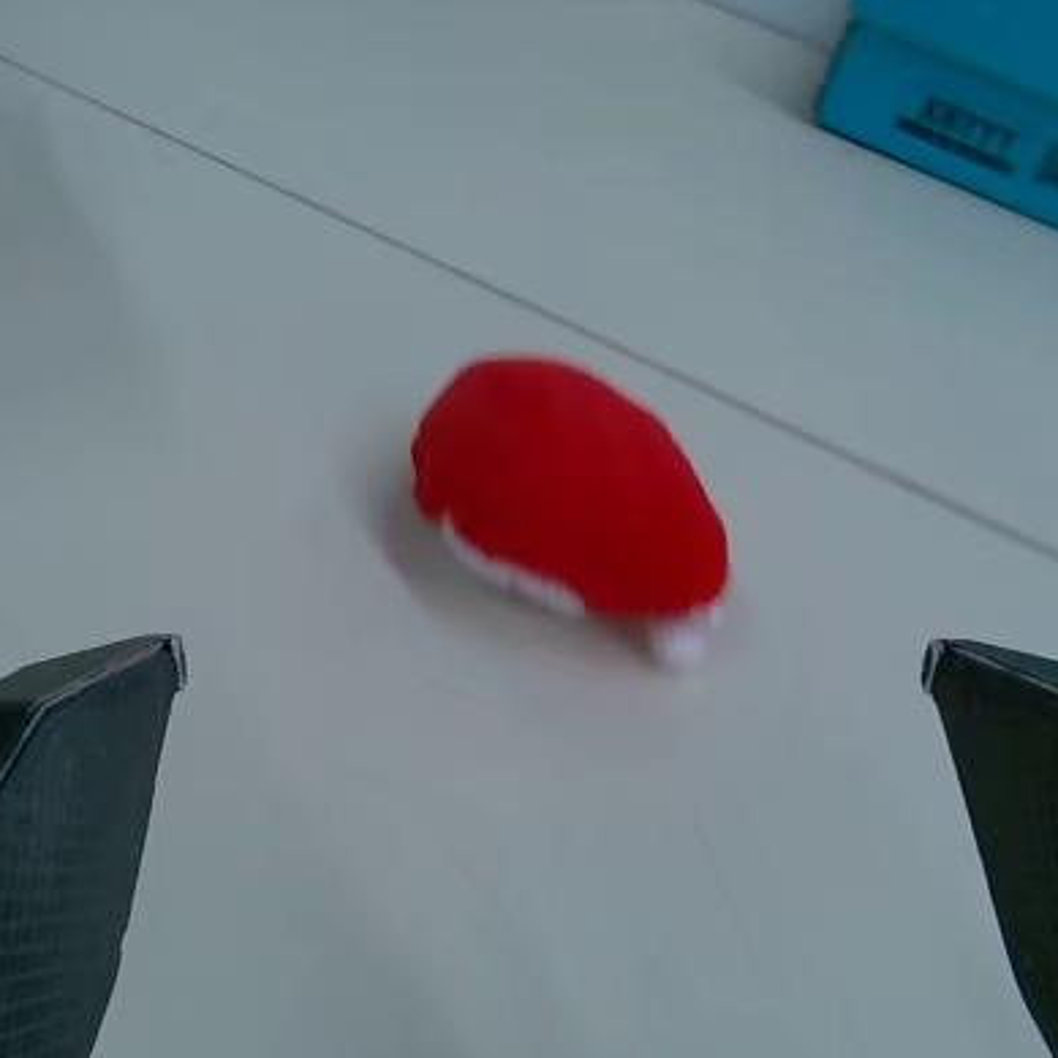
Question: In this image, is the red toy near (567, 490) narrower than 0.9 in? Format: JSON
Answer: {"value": false}

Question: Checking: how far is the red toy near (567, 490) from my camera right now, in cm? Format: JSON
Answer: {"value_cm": 20.3}

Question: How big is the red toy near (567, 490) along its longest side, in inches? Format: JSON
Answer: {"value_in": 2.7}

